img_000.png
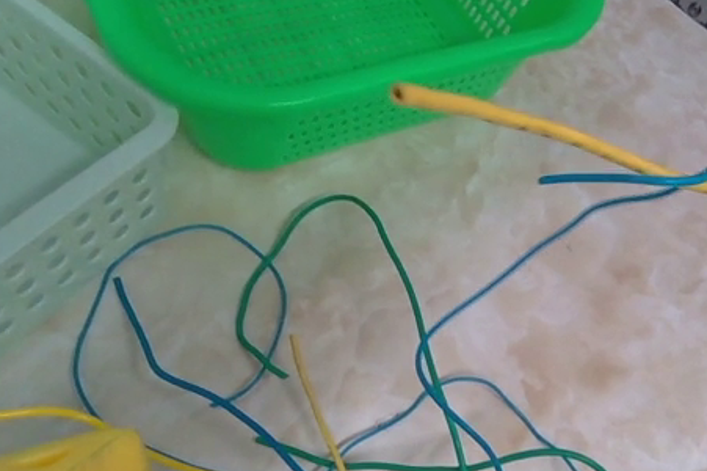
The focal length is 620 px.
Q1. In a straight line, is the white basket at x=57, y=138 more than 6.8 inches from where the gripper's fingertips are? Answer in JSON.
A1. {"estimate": true}

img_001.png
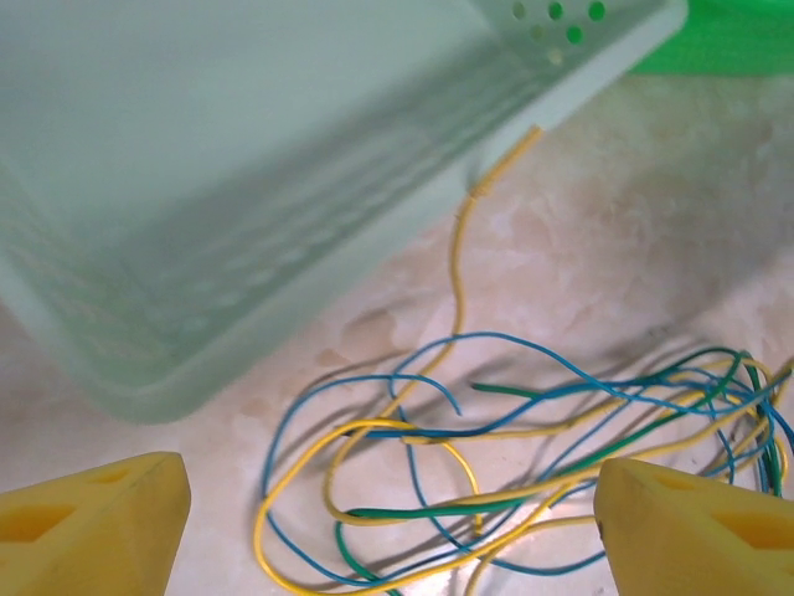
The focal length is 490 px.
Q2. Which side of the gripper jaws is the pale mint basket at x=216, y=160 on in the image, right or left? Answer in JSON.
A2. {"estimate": "left"}

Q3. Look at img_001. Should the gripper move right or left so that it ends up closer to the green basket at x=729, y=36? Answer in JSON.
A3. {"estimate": "right"}

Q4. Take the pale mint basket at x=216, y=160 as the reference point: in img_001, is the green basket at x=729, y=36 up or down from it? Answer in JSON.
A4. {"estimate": "up"}

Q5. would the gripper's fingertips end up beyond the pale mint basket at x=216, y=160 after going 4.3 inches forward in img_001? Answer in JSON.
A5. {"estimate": false}

